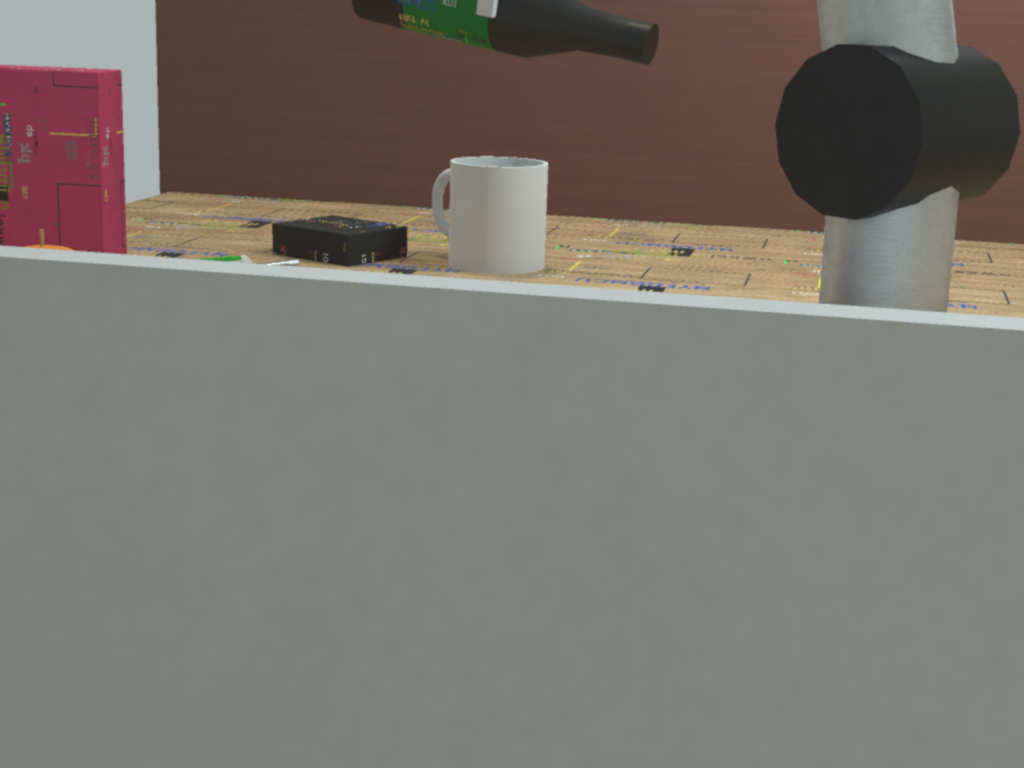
For this image, determine the depth of the mug seen at (494, 214). In centimetres, please. 133.8 cm
Camera distance of the point at (398, 43)? In centimetres, please. 170.9 cm
The point at (476, 337) or the point at (190, 225), which one's closer? the point at (476, 337)
Taking the bottle seen at (521, 26) as the closer one, how much farther is the point at (354, 219)? In centimetres, please. 30.7 cm
Which is more close to camera, the box seen at (62, 158) or the point at (874, 170)? the point at (874, 170)
